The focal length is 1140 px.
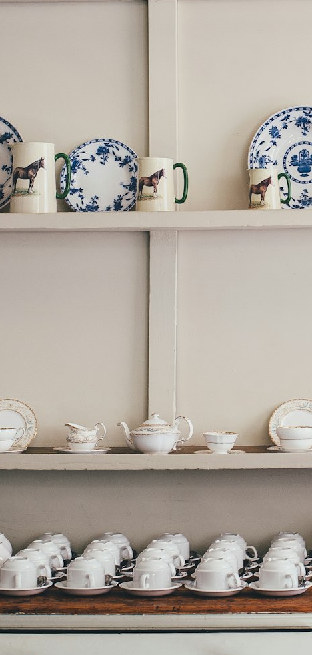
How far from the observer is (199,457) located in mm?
2435

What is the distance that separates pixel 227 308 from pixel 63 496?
1.88 feet

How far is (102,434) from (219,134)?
733 mm

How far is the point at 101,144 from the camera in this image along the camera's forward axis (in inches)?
102

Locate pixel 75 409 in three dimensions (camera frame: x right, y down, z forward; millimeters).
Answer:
(-185, 186, 2630)

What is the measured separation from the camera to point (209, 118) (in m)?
2.59

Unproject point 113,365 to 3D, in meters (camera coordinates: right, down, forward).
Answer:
(-0.10, 0.09, 2.62)

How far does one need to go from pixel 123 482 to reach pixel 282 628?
588 millimetres

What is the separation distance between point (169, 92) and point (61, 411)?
767mm

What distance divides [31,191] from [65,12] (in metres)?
0.45

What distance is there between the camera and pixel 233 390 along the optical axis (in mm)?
2617

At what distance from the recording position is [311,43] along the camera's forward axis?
2.57 metres

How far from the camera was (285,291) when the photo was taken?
261 cm

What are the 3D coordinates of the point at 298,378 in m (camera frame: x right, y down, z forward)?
(0.32, 0.11, 2.61)

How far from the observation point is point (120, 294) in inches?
103

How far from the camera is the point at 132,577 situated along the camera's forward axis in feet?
7.71

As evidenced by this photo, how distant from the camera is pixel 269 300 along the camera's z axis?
261 cm

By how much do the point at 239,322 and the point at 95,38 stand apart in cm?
73
